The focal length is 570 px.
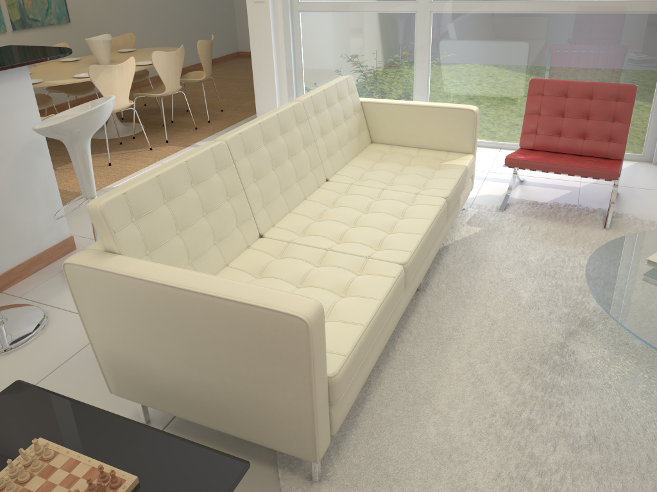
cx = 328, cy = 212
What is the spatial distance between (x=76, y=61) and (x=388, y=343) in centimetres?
515

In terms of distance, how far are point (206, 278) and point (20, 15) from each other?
6.08 meters

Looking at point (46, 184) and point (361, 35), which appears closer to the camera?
point (46, 184)

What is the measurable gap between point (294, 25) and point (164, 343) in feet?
14.0

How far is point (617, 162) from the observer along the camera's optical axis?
383 cm

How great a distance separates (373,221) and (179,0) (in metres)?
7.35

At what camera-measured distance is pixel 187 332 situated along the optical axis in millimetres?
1860

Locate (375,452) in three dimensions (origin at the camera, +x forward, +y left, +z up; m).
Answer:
(2.08, -0.17, -0.88)

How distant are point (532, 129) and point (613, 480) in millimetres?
2707

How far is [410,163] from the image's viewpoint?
12.1 ft

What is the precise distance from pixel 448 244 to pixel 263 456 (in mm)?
1886

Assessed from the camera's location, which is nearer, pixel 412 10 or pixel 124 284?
pixel 124 284

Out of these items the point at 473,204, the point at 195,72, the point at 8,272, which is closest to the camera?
the point at 8,272

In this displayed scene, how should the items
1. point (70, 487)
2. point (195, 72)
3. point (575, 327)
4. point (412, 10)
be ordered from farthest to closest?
point (195, 72) → point (412, 10) → point (575, 327) → point (70, 487)

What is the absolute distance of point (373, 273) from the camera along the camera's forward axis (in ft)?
7.93

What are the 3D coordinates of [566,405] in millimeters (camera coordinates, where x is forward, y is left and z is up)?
(2264, -950, -772)

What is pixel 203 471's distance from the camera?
5.04 ft

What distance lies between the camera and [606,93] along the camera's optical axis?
3.86 meters

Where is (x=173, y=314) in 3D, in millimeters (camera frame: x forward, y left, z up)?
(1853, 506, -335)

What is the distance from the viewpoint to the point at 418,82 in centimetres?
528

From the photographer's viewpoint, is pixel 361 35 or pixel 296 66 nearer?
pixel 361 35

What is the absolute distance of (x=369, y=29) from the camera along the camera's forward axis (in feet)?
17.3

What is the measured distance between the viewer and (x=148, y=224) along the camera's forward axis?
7.00ft
